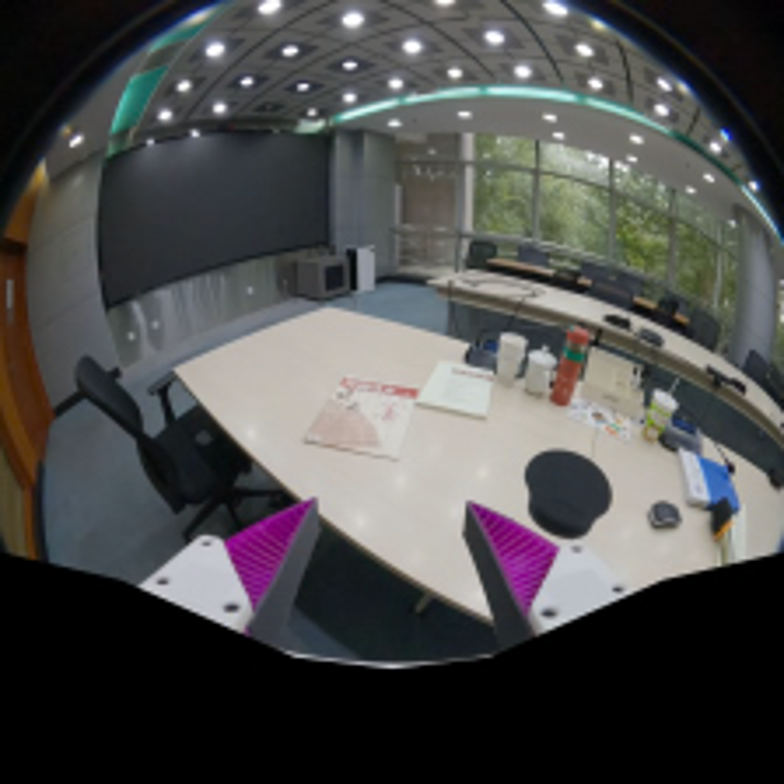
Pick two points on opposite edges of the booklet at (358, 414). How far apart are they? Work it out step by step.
Actual size ~ 21.8 cm
Endpoints: (322, 407), (408, 425)
Size in pixels = sqrt((408 - 322)**2 + (425 - 407)**2) = 88 px
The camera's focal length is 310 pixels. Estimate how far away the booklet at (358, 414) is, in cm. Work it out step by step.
Distance from the camera = focal length * actual size / size in pixels = 310 * 21.8 / 88 = 76.8 cm
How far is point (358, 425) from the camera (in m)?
0.697
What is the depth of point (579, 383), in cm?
89.1
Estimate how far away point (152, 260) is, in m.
2.547
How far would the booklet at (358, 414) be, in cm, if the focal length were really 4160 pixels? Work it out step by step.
Distance from the camera = focal length * actual size / size in pixels = 4160 * 21.8 / 88 = 1030.5 cm
